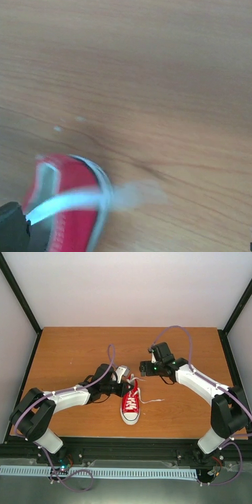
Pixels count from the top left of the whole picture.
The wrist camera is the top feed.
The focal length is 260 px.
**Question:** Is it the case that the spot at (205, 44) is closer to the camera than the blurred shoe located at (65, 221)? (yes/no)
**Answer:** no

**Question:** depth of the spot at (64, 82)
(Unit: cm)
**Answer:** 26.3 cm

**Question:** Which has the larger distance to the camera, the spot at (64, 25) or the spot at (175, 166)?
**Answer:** the spot at (64, 25)

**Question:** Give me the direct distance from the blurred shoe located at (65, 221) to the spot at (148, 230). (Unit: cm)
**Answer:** 7.6 cm

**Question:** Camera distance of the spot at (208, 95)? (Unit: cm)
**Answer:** 22.4 cm

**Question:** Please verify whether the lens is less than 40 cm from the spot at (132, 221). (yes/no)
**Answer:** yes

